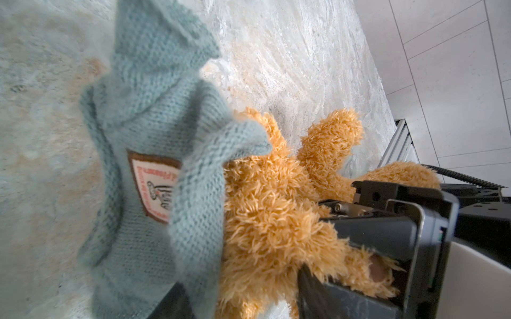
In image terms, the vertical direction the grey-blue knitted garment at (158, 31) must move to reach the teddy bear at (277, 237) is down.
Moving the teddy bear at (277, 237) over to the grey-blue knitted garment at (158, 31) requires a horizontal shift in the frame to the left.
